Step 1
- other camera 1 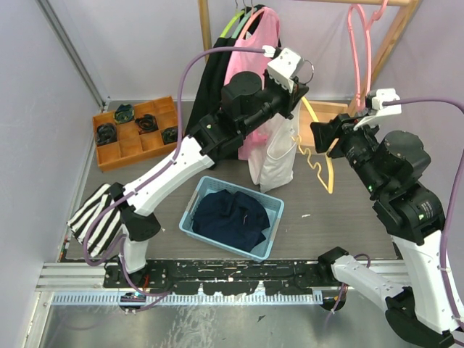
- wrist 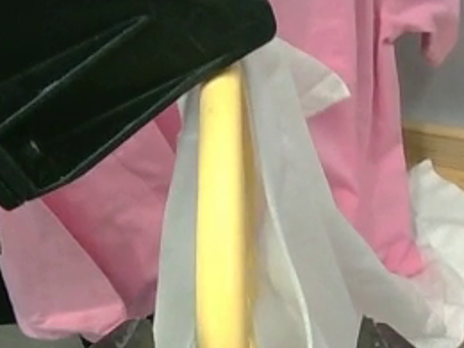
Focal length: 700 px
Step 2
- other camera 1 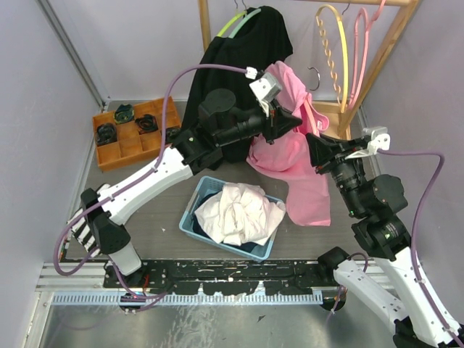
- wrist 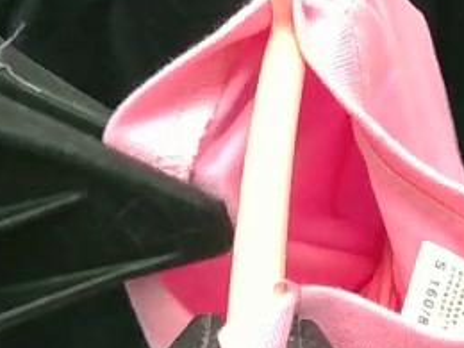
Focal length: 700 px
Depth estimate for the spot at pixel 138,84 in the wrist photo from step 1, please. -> 0.185 m
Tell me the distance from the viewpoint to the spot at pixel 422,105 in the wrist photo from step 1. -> 0.800 m
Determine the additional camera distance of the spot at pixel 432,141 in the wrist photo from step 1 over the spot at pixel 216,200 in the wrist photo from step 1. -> 0.562 m
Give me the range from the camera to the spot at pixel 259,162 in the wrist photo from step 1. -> 0.200 m
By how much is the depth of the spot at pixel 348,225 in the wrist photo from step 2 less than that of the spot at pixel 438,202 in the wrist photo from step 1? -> 0.509 m
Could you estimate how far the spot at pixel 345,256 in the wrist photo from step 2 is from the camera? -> 0.202 m
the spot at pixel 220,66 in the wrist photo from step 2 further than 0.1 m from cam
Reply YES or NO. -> YES
